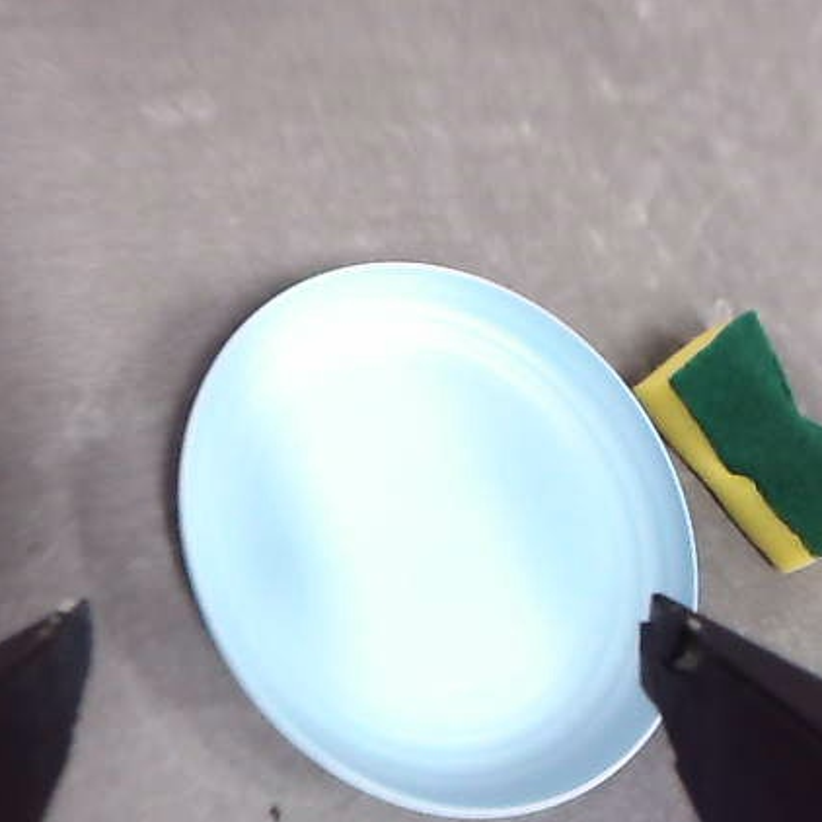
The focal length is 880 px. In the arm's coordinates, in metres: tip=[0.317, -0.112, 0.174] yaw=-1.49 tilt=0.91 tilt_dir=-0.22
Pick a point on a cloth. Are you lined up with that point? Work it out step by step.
Cloth: pixel (774, 450)
Spot straight below the gripper: (182, 784)
Gap right in the picture ≈ 0.233 m
Gap up in the picture ≈ 0.140 m
Picture right, in the arm's axes = (cos(yaw), sin(yaw)) = (cos(-1.49), sin(-1.49)) = (0.081, -0.997)
Picture up, in the arm's axes = (-sin(yaw), cos(yaw)) = (0.997, 0.081)
Move = gap right × picture right + gap up × picture up = 0.233 × (0.081, -0.997) + 0.140 × (0.997, 0.081) = (0.158, -0.221) m
Goal = tip + move = (0.317, -0.112) + (0.158, -0.221) = (0.475, -0.333) m
Distance to move = √(0.158² + (-0.221)²) = 0.272 m
Lined up (within 0.02 m)? 0.272 ≥ 0.02, so no
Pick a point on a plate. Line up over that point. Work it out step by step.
Plate: pixel (433, 528)
Spot straight below the gripper: (182, 784)
Gap right in the picture ≈ 0.082 m
Gap up in the picture ≈ 0.091 m
Picture right, in the arm's axes = (cos(yaw), sin(yaw)) = (cos(-1.49), sin(-1.49)) = (0.081, -0.997)
Picture up, in the arm's axes = (-sin(yaw), cos(yaw)) = (0.997, 0.081)
Move = gap right × picture right + gap up × picture up = 0.082 × (0.081, -0.997) + 0.091 × (0.997, 0.081) = (0.097, -0.074) m
Goal = tip + move = (0.317, -0.112) + (0.097, -0.074) = (0.414, -0.186) m
Distance to move = √(0.097² + (-0.074)²) = 0.122 m
Lined up to begin with (within 0.02 m)? 0.122 ≥ 0.02, so no
